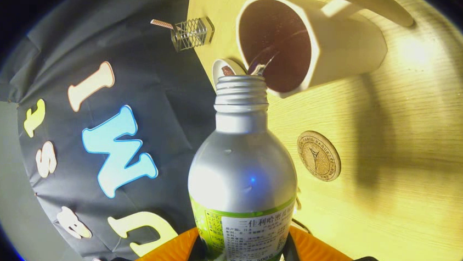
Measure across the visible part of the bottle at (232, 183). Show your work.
Actual size ~ 5.9 cm
Edge pixels: (189, 196), (294, 167)
Size in the image = sqrt((294 - 189)**2 + (196 - 167)**2) = 109 px
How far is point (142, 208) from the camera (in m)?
0.642
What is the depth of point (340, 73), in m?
0.096
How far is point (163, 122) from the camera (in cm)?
64.8
